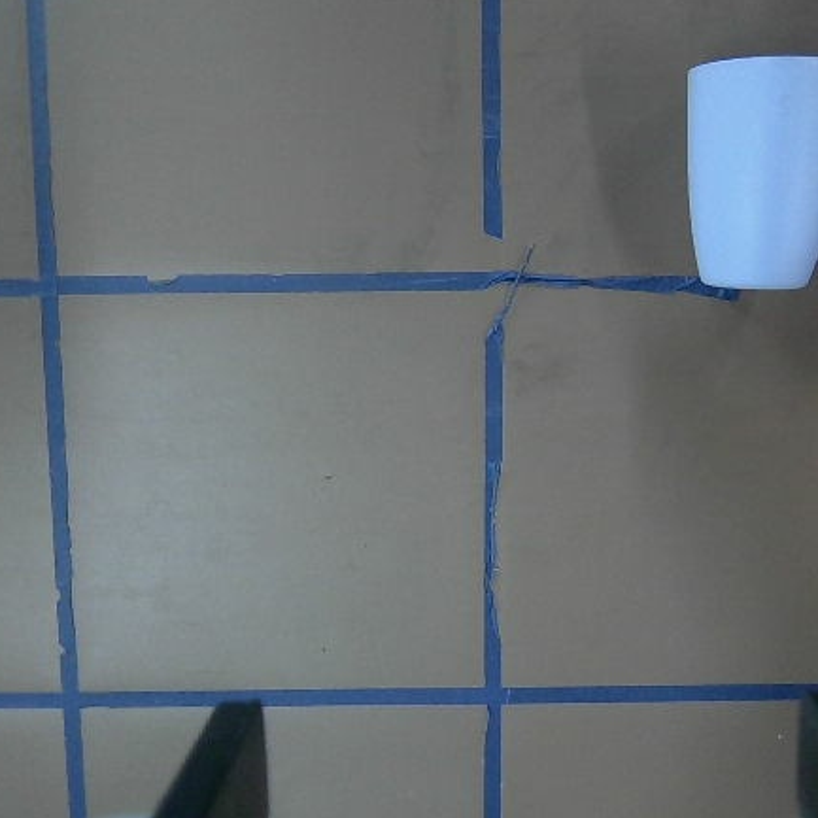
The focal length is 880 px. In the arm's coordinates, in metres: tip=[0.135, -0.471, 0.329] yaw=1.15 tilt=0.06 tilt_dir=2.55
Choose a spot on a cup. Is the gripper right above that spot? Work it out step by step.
Cup: pixel (766, 114)
Where the gripper would land: (482, 473)
Offset right in the image ~ 0.133 m
Offset up in the image ~ 0.175 m
Image right, in the arm's axes = (cos(yaw), sin(yaw)) = (cos(1.15), sin(1.15)) = (0.408, 0.913)
Image up, in the arm's axes = (-sin(yaw), cos(yaw)) = (-0.913, 0.408)
Move = offset right * image right + offset up * image up = 0.133 * (0.408, 0.913) + 0.175 * (-0.913, 0.408) = (-0.106, 0.193) m
Target = tip + move = (0.135, -0.471) + (-0.106, 0.193) = (0.029, -0.278) m
Distance to move = sqrt((-0.106)**2 + 0.193**2) = 0.220 m
Lined up (within 0.02 m)? 0.220 >= 0.02, so no
